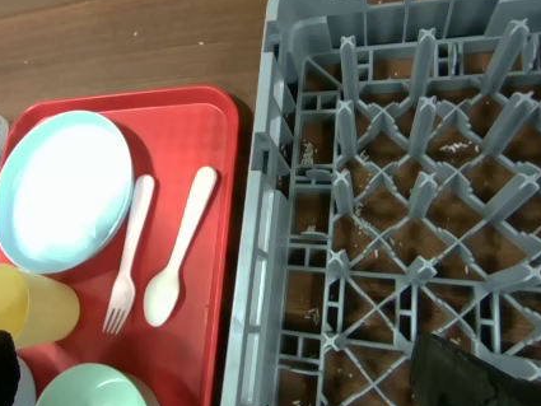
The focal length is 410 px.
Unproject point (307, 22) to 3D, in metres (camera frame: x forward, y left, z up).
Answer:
(0.361, -0.031, 0.155)

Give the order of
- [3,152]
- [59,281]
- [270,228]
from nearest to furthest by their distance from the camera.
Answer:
1. [270,228]
2. [59,281]
3. [3,152]

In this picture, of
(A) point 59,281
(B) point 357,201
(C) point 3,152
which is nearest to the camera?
(B) point 357,201

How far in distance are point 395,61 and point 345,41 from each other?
0.313 ft

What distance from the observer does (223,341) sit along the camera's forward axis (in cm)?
35.1

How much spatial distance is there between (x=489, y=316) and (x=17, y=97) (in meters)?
0.565

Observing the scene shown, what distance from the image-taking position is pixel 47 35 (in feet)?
1.710

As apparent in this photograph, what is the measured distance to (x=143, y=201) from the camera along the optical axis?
40.0 cm

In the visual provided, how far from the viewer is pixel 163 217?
1.311 ft

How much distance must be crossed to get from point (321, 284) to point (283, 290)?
3.1 cm

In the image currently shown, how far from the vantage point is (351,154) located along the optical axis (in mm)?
362

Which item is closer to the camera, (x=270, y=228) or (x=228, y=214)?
(x=270, y=228)

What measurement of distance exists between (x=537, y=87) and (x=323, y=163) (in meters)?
0.173

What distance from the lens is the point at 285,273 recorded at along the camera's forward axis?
0.346 meters

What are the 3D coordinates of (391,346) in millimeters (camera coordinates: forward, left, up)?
(313, -86, -104)

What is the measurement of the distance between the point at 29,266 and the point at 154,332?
160mm

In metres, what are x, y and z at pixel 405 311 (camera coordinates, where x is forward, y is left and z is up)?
(0.321, -0.098, -0.080)

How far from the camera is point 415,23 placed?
0.362 metres

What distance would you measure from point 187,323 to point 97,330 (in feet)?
0.316

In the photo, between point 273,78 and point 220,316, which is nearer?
point 273,78

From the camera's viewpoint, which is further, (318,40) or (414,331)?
(318,40)

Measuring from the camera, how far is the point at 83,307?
0.392 meters

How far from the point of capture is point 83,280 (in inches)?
15.75
